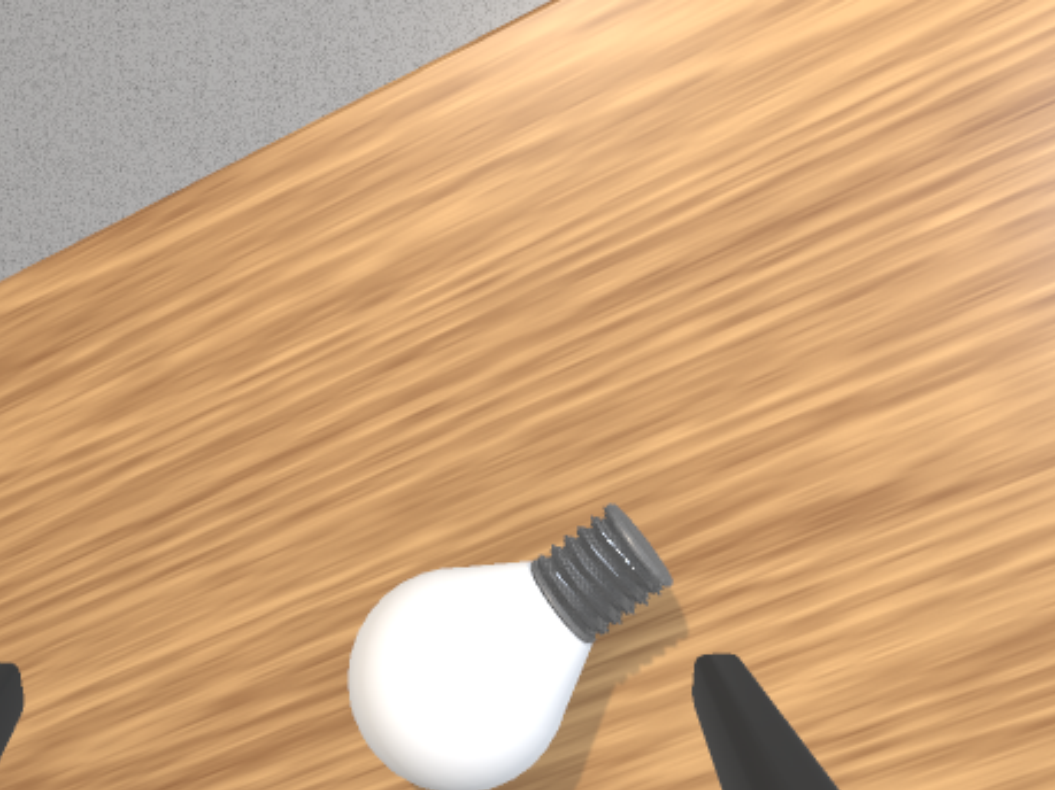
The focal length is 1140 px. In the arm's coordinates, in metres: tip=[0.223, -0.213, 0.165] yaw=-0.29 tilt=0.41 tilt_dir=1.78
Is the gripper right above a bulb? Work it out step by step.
Bulb: at (493, 655)
Where the gripper would land: (511, 526)
Error right in the image: about 0.002 m
Error up in the image: about -0.024 m
Image right, in the arm's axes = (cos(yaw), sin(yaw)) = (cos(-0.29), sin(-0.29)) = (0.958, -0.286)
Image up, in the arm's axes = (-sin(yaw), cos(yaw)) = (0.286, 0.958)
Move = error right * image right + error up * image up = 0.002 * (0.958, -0.286) + (-0.024) * (0.286, 0.958) = (-0.005, -0.024) m
Goal = tip + move = (0.223, -0.213) + (-0.005, -0.024) = (0.218, -0.237) m
Distance to move = sqrt((-0.005)^2 + (-0.024)^2) = 0.025 m
Lined up (within 0.02 m)? 0.025 >= 0.02, so no
